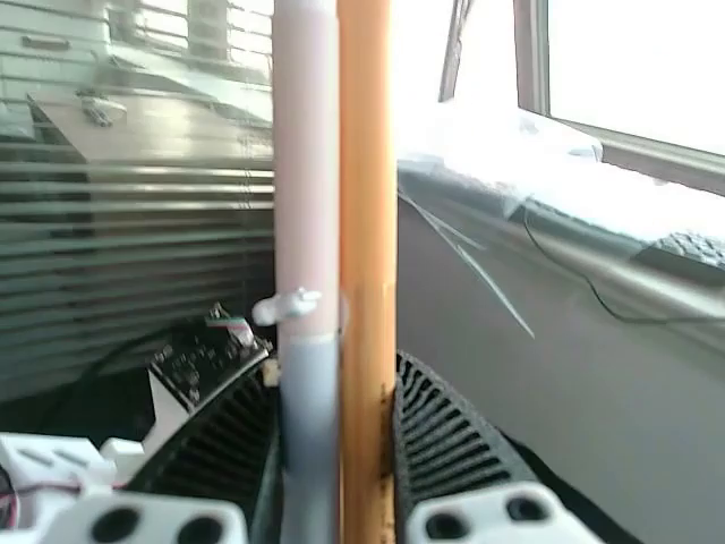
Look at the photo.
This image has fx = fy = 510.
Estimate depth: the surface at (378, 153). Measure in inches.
Around 3.9 inches.
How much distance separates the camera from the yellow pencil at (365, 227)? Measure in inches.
Around 3.9 inches.
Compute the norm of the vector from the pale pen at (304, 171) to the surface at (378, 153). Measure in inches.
Around 0.6 inches.
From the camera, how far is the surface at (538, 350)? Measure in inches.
Around 22.9 inches.
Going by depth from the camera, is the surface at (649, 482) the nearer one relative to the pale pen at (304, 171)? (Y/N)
N.
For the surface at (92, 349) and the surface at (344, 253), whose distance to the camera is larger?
The surface at (92, 349).
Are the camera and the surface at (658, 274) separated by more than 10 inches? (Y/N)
Y.
